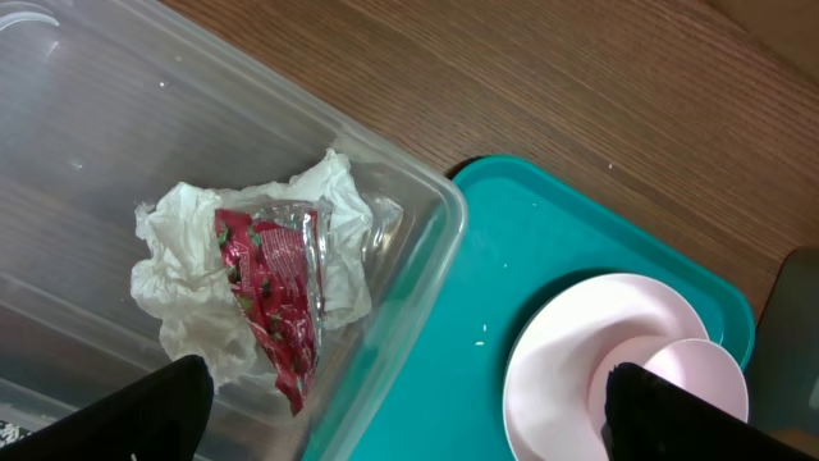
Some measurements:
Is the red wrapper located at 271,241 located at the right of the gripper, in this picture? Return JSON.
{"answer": false}

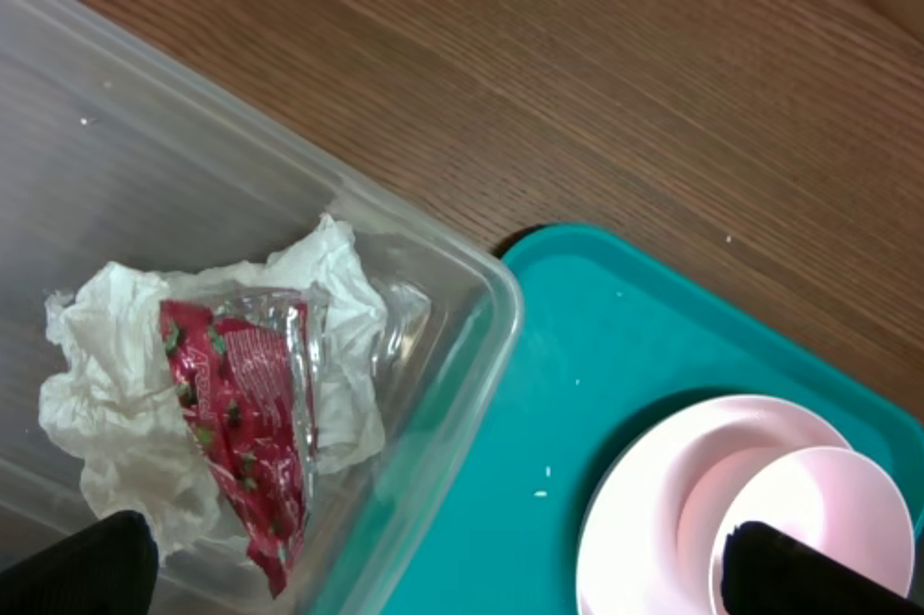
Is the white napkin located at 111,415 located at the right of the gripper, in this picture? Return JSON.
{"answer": false}

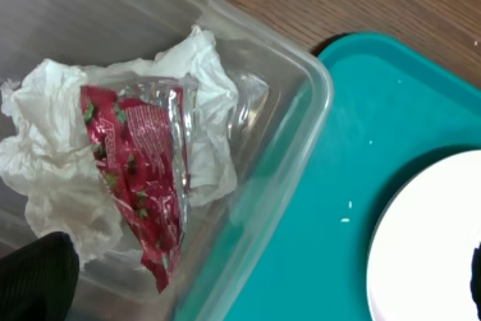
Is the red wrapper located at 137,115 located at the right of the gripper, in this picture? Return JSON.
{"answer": false}

